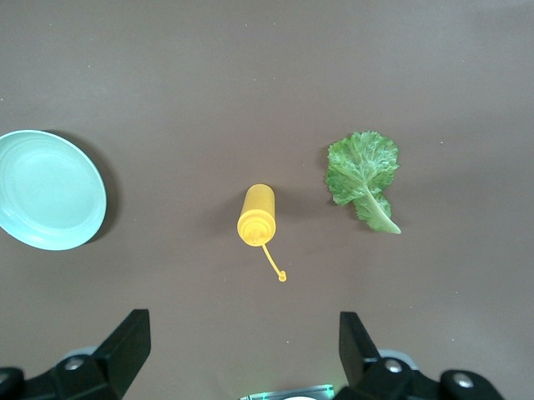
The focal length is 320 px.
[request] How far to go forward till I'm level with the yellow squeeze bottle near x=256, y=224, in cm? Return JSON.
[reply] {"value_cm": 22.4}
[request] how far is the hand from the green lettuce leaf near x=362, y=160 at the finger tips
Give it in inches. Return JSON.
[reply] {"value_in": 15.1}
